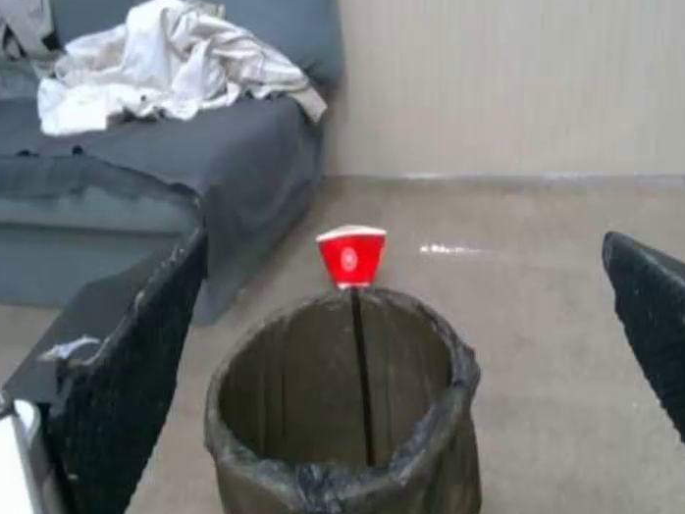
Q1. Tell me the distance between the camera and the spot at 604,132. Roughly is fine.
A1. 1.4 m

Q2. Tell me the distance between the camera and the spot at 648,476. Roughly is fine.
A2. 0.7 m

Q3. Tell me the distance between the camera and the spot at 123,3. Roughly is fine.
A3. 1.5 m

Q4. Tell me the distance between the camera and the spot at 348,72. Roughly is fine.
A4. 1.5 m

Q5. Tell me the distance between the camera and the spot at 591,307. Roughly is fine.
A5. 1.0 m

